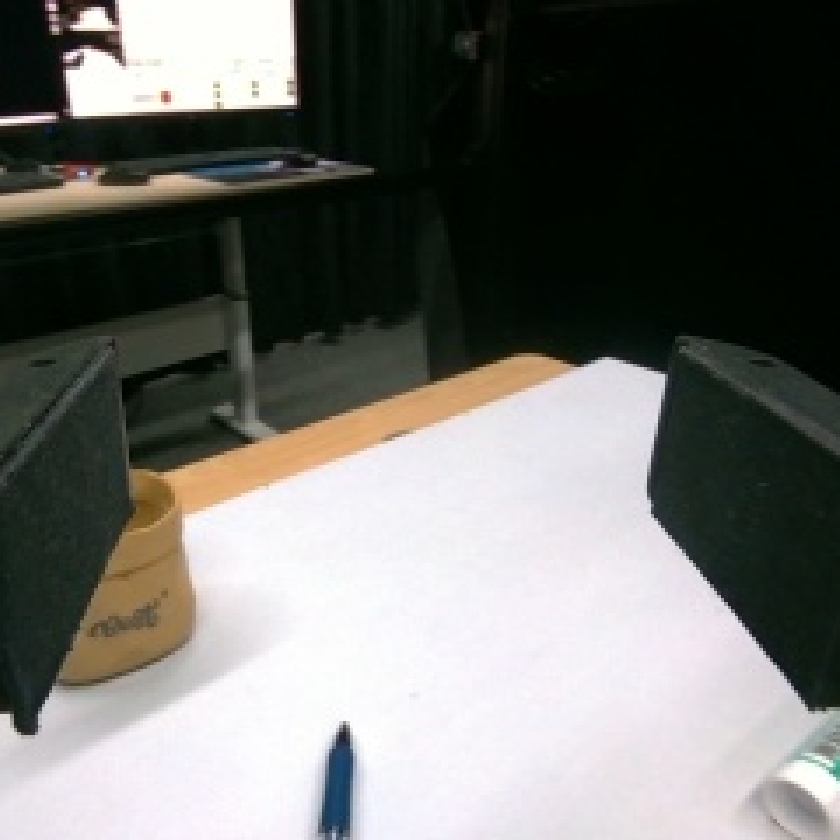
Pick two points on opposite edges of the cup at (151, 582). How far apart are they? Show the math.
Physical size ≈ 8.8 cm
Endpoints: (120, 673), (179, 501)
Size in pixels = √((179 − 120)² + (673 − 501)²) = 182 px
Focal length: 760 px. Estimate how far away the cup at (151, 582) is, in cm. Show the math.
Distance = focal length × physical size / size in pixels = 760 × 8.8 / 182 = 36.7 cm
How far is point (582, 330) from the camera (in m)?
1.48
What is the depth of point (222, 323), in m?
2.04
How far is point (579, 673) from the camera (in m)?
0.36
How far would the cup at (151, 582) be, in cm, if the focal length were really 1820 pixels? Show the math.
Distance = focal length × physical size / size in pixels = 1820 × 8.8 / 182 = 88.0 cm
